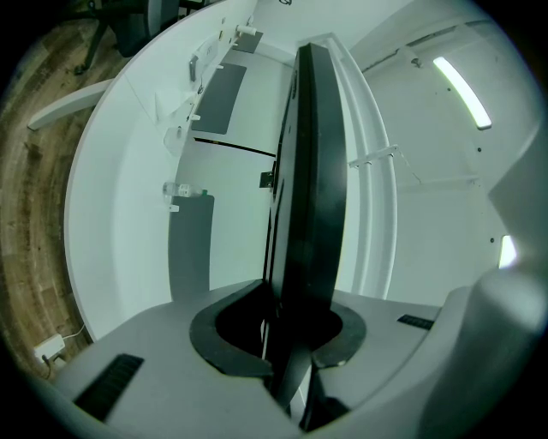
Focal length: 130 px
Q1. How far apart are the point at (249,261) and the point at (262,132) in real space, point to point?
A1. 131.7 cm

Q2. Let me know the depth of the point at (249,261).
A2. 113.6 cm

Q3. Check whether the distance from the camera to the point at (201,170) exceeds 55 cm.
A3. Yes

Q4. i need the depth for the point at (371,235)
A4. 91.4 cm

